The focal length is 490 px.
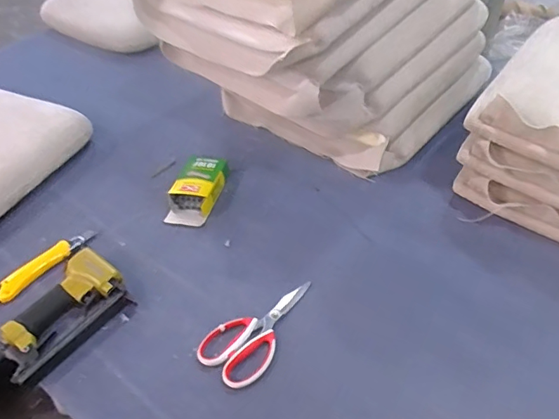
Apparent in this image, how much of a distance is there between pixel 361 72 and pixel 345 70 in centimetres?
2.9

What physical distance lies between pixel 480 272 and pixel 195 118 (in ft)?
2.399

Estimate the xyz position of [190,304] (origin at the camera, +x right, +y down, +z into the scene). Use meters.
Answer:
(-0.138, 0.148, 0.754)

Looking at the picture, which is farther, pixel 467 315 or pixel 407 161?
pixel 407 161

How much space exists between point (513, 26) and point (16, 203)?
1580mm

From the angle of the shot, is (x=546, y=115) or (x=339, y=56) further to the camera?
(x=339, y=56)

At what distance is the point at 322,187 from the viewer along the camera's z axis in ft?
3.013

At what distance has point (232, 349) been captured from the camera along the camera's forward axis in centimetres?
67.3

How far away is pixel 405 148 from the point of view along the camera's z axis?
93.9cm

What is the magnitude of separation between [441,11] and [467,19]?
103 mm

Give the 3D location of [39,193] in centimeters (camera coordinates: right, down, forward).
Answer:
(-46.8, -3.1, 98.3)

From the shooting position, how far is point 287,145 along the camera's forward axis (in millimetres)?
1051

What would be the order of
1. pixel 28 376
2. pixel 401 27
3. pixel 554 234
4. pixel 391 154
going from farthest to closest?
pixel 391 154 > pixel 401 27 > pixel 554 234 > pixel 28 376

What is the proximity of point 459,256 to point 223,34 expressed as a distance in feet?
1.822

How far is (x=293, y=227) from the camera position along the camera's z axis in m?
0.846

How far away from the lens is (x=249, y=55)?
85.0cm

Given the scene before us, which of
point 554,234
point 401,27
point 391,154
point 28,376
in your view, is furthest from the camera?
point 391,154

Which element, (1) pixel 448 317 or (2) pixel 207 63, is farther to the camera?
(2) pixel 207 63

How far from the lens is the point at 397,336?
68.4 centimetres

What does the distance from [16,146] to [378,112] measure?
0.703m

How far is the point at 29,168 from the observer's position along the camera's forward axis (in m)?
0.972

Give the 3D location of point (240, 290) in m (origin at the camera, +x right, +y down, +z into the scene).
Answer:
(-0.062, 0.128, 0.767)

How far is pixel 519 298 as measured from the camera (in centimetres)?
70.5
